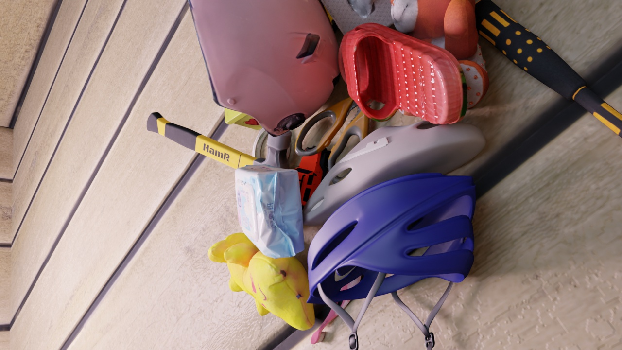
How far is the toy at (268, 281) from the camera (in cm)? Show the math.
Opposite edges: (208, 256), (313, 305)
Physical size: about 17.8 cm
Apparent size = sqrt((313 - 208)^2 + (305 - 256)^2) = 116 px
Focal length: about 450 px
Distance from the camera = focal length * physical size / apparent size = 450 * 17.8 / 116 = 69.1 cm
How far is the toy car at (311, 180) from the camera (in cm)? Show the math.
Opposite edges: (329, 150), (300, 196)
Physical size: about 8.1 cm
Apparent size = sqrt((329 - 300)^2 + (196 - 150)^2) = 54 px
Distance from the camera = focal length * physical size / apparent size = 450 * 8.1 / 54 = 67.5 cm
